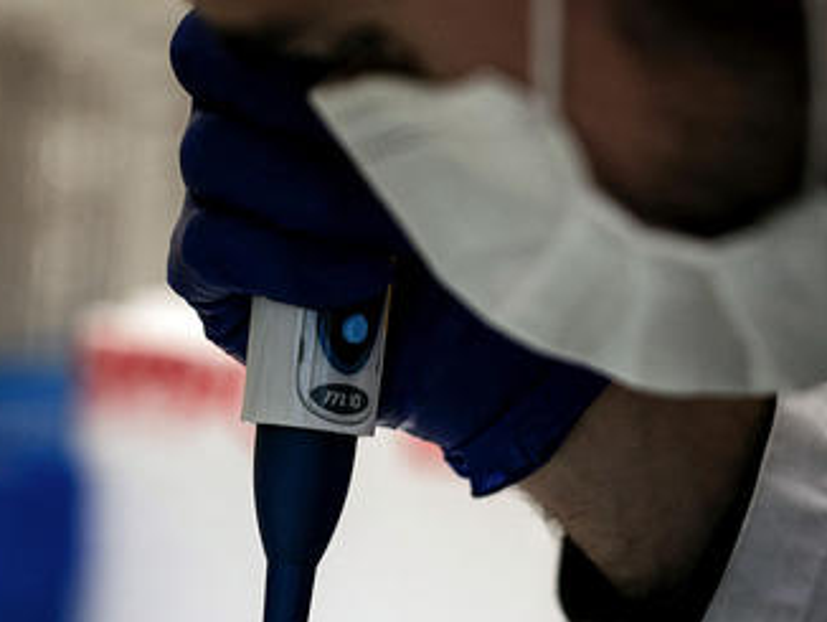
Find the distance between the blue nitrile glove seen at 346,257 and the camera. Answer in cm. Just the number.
81.1
